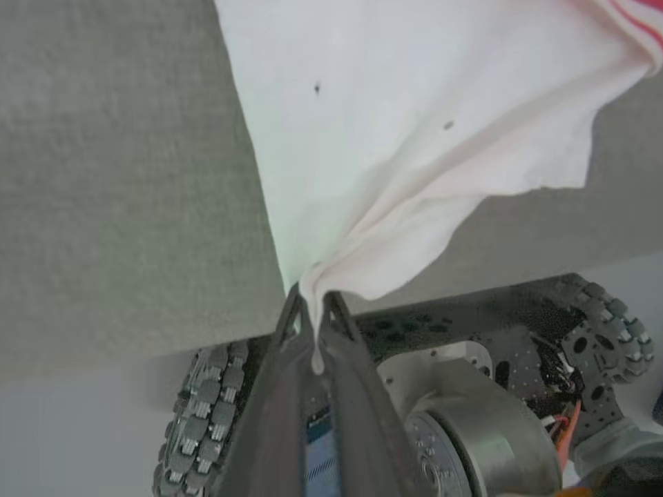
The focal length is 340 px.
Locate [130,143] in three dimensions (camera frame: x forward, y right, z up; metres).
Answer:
(0.105, -0.064, 0.033)

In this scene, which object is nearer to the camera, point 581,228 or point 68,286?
point 68,286

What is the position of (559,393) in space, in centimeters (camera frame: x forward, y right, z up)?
(55.3, 38.2, -24.2)

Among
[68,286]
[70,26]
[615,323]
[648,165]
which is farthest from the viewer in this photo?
[615,323]

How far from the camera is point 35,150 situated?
0.098 metres

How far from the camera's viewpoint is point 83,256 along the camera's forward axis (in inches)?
4.43

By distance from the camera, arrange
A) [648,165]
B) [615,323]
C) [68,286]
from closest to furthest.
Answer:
[68,286], [648,165], [615,323]

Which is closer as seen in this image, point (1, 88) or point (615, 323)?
point (1, 88)

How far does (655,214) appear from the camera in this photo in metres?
0.181

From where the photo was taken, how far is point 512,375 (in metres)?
0.512

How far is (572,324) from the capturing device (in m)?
0.489

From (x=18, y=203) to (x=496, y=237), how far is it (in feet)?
0.622

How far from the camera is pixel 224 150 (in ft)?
0.370

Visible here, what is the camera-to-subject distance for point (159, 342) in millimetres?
132

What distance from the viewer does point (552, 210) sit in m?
0.163

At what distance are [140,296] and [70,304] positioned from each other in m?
0.024

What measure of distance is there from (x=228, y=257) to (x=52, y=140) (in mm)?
66

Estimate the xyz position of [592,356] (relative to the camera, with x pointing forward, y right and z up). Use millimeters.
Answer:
(510, 402, -166)

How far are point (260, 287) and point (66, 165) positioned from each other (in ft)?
0.252

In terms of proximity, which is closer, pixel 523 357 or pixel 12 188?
pixel 12 188

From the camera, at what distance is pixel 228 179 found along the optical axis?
4.59 inches

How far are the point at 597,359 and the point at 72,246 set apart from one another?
663mm

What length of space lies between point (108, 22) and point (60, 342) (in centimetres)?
11.1
